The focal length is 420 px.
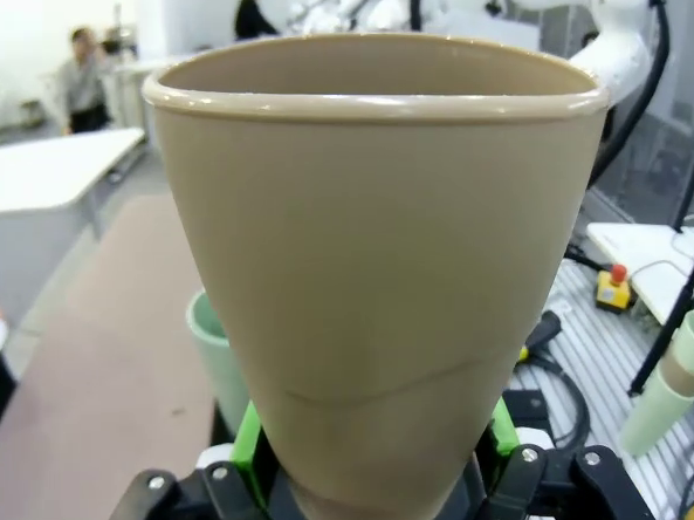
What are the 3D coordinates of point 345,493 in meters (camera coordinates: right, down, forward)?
(0.000, 0.061, 0.100)

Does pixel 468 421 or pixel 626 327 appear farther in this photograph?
pixel 626 327

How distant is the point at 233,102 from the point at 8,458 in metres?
0.527

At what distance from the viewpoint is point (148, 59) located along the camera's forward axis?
293.2cm

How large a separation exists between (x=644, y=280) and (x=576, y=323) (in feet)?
0.773

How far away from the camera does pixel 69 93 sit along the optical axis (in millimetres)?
2547

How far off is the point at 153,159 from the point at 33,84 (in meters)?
1.822

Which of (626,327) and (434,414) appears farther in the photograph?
(626,327)

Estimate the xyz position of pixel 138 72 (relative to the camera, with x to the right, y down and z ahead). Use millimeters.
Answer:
(-1629, -1477, 2841)

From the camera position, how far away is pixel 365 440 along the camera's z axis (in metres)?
0.081

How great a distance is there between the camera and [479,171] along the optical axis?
4.7cm

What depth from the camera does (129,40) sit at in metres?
3.057

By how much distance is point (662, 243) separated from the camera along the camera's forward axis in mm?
986

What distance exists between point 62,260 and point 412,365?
2577 mm

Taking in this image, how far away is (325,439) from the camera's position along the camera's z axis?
0.084 metres

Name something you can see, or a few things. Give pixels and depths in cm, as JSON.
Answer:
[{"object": "held cup", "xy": [377, 268], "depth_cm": 5.5}]

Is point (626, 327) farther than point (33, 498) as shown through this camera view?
Yes

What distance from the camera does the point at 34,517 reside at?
0.286m
